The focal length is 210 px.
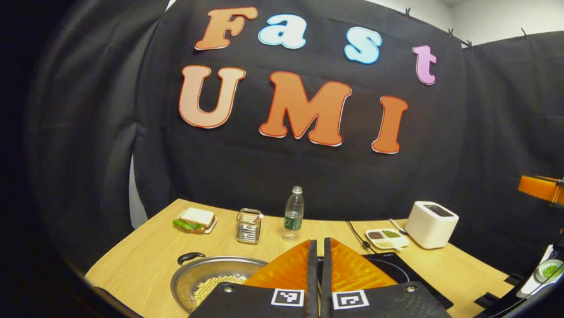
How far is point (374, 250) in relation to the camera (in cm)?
55.6

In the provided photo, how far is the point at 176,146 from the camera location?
0.85 meters

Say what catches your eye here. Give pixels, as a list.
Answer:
- pot (214, 284)

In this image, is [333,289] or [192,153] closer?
[333,289]

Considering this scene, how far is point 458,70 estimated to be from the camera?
2.157 ft

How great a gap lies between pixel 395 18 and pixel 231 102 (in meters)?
0.99

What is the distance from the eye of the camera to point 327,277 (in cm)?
8.7

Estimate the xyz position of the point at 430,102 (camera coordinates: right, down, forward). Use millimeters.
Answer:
(739, -316, 772)

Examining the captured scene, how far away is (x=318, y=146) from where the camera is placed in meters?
0.86

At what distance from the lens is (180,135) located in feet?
2.76

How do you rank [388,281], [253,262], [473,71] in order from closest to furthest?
[388,281], [253,262], [473,71]

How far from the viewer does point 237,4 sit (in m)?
0.70

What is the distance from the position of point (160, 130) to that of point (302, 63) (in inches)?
29.95

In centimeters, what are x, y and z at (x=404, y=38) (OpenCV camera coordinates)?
(60.1, -70.2, 70.7)

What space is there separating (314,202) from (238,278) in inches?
23.22

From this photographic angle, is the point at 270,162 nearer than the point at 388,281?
No

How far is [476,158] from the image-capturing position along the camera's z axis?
0.64 m

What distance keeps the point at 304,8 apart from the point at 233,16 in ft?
1.14
